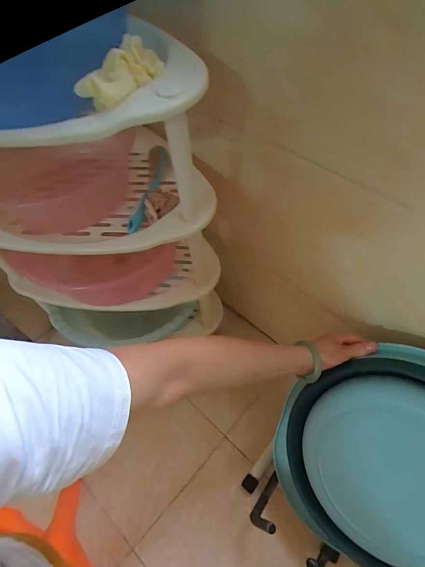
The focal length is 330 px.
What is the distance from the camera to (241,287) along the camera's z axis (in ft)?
2.92

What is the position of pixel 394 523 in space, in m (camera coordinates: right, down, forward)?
(0.262, 0.345, 0.474)

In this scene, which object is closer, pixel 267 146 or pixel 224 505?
pixel 267 146

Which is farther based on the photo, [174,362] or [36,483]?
[174,362]

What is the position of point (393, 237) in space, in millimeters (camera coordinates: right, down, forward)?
(303, -76, 553)

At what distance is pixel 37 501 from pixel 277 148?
861mm

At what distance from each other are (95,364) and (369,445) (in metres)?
0.44

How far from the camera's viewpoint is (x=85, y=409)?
9.50 inches

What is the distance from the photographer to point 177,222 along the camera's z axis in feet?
1.70

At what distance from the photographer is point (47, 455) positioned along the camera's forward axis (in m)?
0.21

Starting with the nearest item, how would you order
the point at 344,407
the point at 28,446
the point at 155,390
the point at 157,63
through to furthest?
1. the point at 28,446
2. the point at 155,390
3. the point at 157,63
4. the point at 344,407

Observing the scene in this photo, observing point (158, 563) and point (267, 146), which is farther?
point (158, 563)

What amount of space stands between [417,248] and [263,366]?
0.33 meters

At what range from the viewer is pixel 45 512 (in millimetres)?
703

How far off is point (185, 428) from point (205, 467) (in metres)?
0.10

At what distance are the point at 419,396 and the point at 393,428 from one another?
61 mm

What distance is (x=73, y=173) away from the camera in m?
0.66

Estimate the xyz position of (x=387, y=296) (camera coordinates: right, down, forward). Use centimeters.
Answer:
(31.7, 2.4, 59.8)

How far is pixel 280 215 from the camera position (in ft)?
2.17

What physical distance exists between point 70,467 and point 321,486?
0.46m

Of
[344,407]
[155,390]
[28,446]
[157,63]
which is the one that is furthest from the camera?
[344,407]

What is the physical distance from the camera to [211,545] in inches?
27.43

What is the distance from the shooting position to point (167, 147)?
0.61 meters
